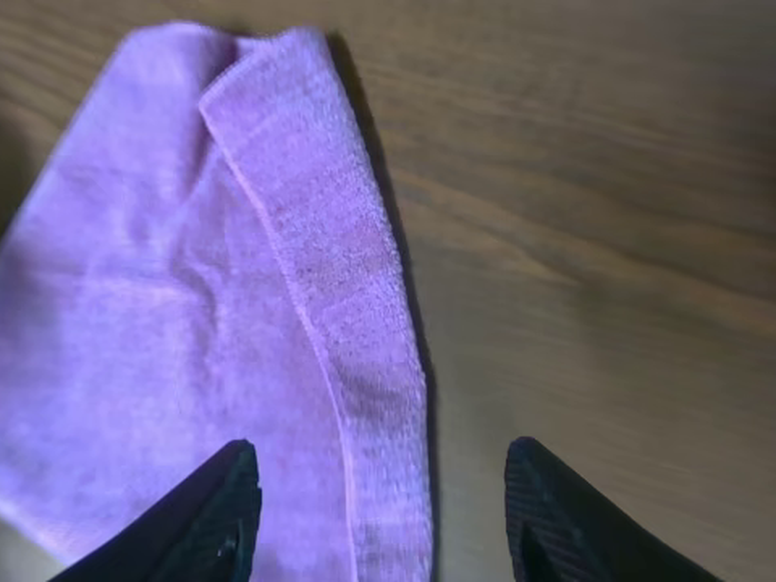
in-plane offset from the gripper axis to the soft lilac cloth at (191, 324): Left by 10 centimetres and down by 6 centimetres.
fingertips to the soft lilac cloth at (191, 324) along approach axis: 17 centimetres.
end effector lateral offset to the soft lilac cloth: Left by 10 centimetres.
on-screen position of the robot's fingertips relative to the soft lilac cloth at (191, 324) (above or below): Below.
